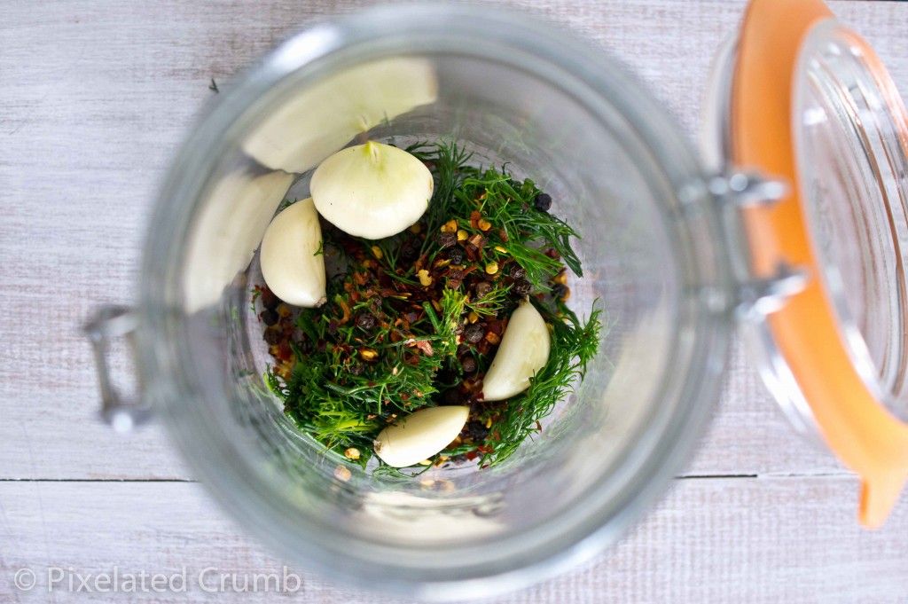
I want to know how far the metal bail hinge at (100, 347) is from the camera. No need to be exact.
22 centimeters
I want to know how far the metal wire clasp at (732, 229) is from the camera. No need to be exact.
21 centimeters
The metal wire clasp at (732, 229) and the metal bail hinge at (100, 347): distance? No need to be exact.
13 centimeters
